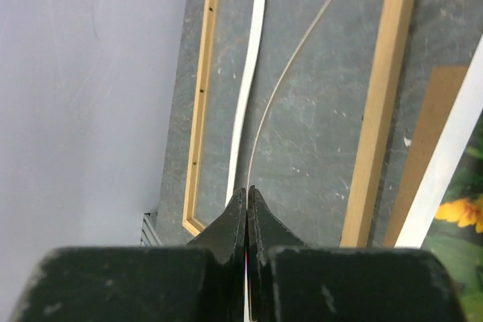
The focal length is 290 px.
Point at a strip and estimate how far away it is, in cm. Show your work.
Location: (395, 31)
Edges: (363, 120), (389, 125)
Size in pixels = sqrt((389 - 363)^2 + (125 - 120)^2) = 26 px
Actual size ≈ 2.0 cm
Distance from the camera = focal length * actual size / size in pixels = 290 * 2.0 / 26 = 22.3 cm
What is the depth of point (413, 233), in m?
0.210
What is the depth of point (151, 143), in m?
0.692
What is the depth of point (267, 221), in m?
0.097
